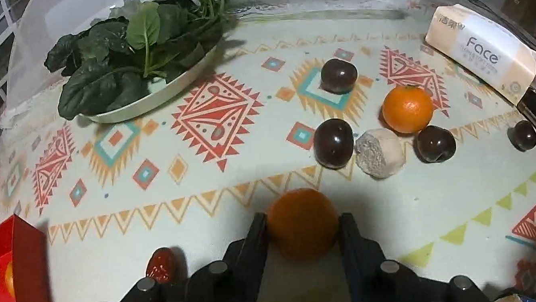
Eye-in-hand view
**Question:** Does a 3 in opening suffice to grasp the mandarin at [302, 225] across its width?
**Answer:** yes

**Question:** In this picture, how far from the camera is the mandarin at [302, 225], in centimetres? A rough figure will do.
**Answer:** 11 cm or so.

